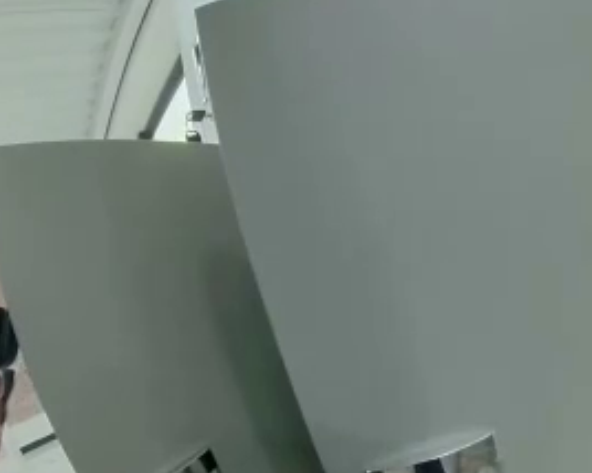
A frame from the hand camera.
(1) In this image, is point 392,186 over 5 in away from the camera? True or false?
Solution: False
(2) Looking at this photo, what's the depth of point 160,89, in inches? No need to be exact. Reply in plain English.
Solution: The depth of point 160,89 is 107 in.
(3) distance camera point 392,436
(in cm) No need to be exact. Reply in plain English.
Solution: The distance between the lens and point 392,436 is 8 cm.
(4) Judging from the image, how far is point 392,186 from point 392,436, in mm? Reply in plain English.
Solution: Point 392,186 and point 392,436 sit about 77 mm from each other.
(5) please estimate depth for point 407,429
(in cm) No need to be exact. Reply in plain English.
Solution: From the viewpoint of this photo, point 407,429 is 8 cm away.
